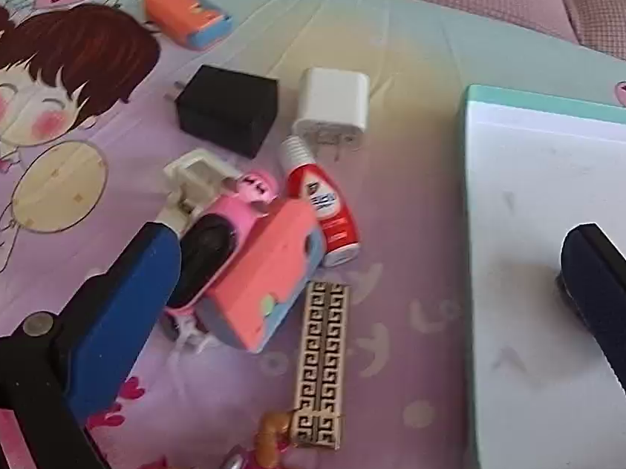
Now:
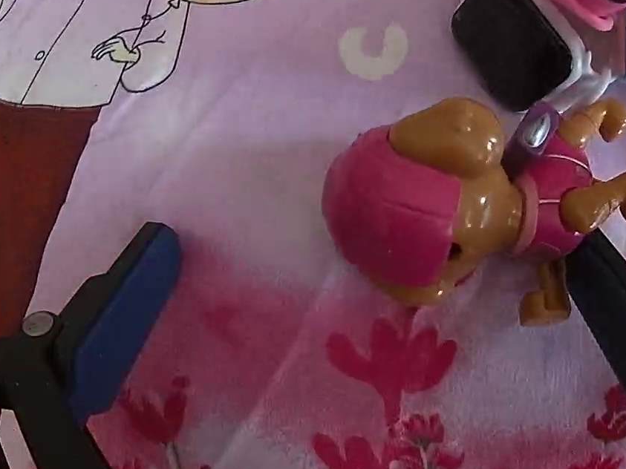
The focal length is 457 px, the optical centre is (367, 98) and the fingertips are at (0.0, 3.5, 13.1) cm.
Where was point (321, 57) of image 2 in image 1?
[74, 282]
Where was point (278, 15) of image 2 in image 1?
[61, 247]
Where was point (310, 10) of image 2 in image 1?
[77, 249]
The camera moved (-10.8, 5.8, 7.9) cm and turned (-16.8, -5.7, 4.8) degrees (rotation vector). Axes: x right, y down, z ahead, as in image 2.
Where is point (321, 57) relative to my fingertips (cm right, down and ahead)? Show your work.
Same point in image 1: (74, 282)
Lens distortion: too large to triangulate
Estimated depth ≈ 13.8 cm
Right of the camera = (x − centre x) × depth ÷ focal length = (321 − 367) × 13.8 ÷ 457 = -1.4 cm
Down from the camera = (y − centre y) × depth ÷ focal length = (57 − 98) × 13.8 ÷ 457 = -1.2 cm
From the fingertips = (right, down, depth) − fingertips = (-1.4, -1.2, 13.8) − (0.0, 3.5, 13.1) = (-1.4, -4.7, 0.7) cm
Between the fingers? no
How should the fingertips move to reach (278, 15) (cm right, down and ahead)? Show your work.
Same point in image 1: (61, 247)
Lens distortion: too large to triangulate
Estimated depth ≈ 14.5 cm
Right of the camera = (x − centre x) × depth ÷ focal length = (278 − 367) × 14.5 ÷ 457 = -2.8 cm
Down from the camera = (y − centre y) × depth ÷ focal length = (15 − 98) × 14.5 ÷ 457 = -2.6 cm
From the fingertips = (right, down, depth) − fingertips = (-2.8, -2.6, 14.5) − (0.0, 3.5, 13.1) = (-2.8, -6.1, 1.4) cm
Between the fingers? no
